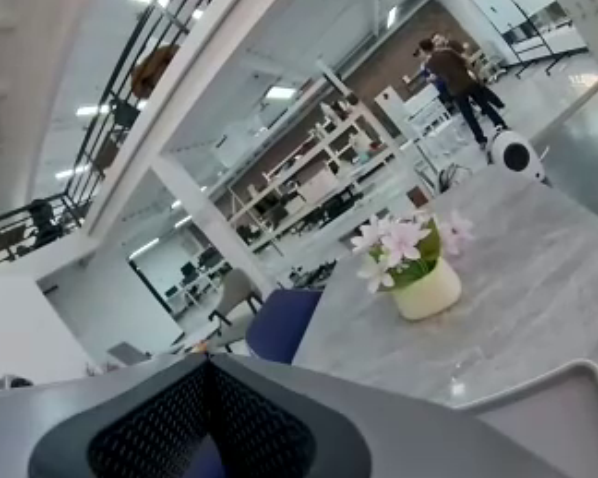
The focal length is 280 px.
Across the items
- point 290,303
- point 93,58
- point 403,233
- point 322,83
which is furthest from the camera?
point 93,58

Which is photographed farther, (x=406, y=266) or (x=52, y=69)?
(x=52, y=69)

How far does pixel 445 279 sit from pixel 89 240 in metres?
4.852

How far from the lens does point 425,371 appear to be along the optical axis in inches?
17.17

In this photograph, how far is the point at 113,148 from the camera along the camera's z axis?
348.5 centimetres

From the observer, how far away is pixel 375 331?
0.613 meters

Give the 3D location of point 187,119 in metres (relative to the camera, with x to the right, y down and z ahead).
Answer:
(-1.195, -1.364, 2.801)

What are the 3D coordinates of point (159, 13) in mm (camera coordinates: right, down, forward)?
(-1453, -2685, 2434)

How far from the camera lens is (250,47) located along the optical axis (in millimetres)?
2518

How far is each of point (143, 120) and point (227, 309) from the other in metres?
2.297

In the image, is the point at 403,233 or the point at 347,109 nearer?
the point at 403,233

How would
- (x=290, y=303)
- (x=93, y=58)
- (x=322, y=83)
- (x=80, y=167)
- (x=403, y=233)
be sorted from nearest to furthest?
(x=403, y=233) < (x=290, y=303) < (x=322, y=83) < (x=93, y=58) < (x=80, y=167)

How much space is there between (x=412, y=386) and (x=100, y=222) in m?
4.651

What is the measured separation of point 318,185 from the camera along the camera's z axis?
2.753m

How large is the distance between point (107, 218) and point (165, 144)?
5.764ft

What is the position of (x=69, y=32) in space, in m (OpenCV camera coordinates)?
(-2.950, -2.934, 2.408)

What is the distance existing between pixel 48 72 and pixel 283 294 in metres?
4.851

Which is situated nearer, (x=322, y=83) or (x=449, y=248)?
(x=449, y=248)

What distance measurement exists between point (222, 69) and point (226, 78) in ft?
0.885

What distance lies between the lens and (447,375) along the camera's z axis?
402 millimetres

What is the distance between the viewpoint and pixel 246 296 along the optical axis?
2.235 m

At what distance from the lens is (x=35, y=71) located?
2681 mm

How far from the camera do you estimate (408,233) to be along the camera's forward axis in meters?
0.498
